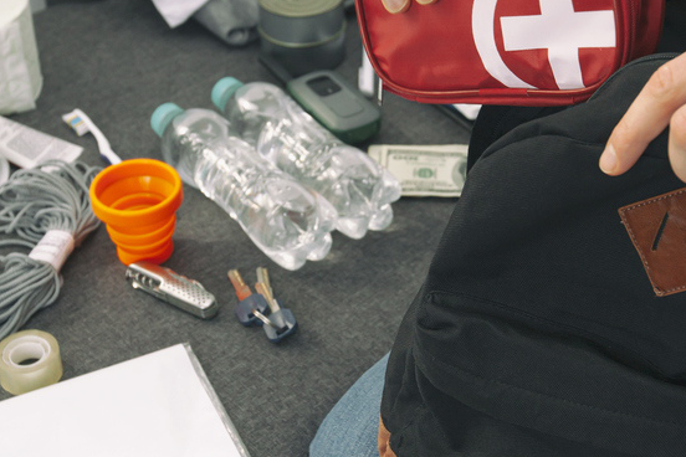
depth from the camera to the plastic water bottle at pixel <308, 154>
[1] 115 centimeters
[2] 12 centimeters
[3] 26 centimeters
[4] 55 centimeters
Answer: [1]
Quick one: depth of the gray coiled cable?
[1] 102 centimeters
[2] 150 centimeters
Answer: [1]
